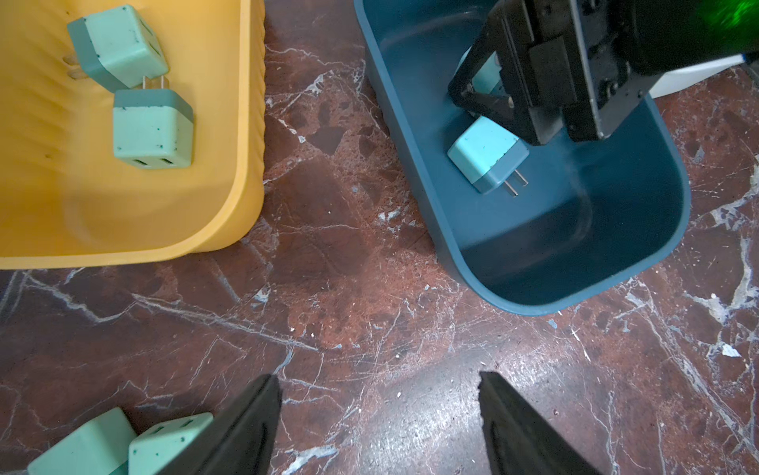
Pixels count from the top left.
Suppose the teal plug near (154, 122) were carried across to the other side of the gripper. Would the gripper then be to the right of it, as the camera sees it? Answer: No.
Would cropping away the left half of this picture keep the teal plug in view? Answer: No.
If a pan meant to centre the yellow bin near (88, 210) went the right way but far too far, which edge of the view would the yellow bin near (88, 210) drift toward, left or right? Answer: Right.
